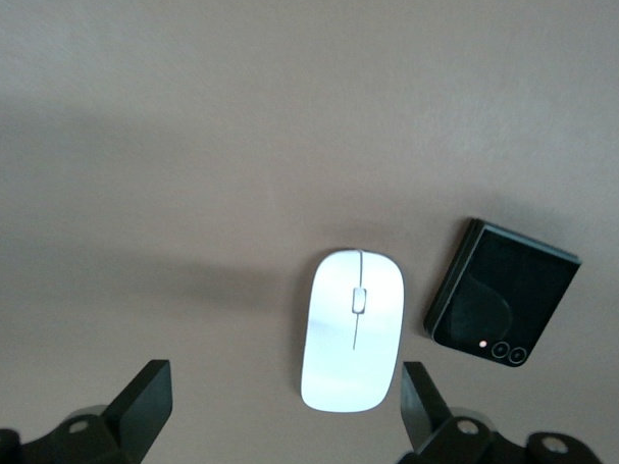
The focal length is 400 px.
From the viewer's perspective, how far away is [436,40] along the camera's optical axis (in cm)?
22.2

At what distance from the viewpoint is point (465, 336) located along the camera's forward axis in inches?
9.89

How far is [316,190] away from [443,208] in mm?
80

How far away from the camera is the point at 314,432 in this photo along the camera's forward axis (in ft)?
0.908

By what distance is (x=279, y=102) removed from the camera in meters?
0.224

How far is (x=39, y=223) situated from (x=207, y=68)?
0.134 meters

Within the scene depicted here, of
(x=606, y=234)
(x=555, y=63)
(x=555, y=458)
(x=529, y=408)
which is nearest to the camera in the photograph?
(x=555, y=458)

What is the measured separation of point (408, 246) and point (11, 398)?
27.4 cm

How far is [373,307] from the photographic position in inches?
9.16

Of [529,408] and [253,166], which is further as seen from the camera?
[529,408]

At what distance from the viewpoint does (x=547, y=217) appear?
0.250m

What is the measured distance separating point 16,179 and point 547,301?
1.075 feet

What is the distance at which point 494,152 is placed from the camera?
0.783 ft

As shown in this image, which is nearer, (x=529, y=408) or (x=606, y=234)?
(x=606, y=234)

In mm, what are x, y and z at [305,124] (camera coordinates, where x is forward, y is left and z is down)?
(228, 2, -62)

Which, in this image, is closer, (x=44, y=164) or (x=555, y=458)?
(x=555, y=458)

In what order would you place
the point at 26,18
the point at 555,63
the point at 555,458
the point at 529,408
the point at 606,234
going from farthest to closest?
the point at 529,408 > the point at 606,234 > the point at 555,63 > the point at 26,18 > the point at 555,458

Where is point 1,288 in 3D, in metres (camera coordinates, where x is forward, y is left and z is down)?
(0.237, 0.186, 0.034)

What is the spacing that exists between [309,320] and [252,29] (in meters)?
0.167

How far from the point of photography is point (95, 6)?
207mm

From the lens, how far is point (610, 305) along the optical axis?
0.880ft

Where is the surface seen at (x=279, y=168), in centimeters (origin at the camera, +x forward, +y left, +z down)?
(23.3, 1.7, -3.7)

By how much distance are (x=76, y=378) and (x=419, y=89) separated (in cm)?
28.0
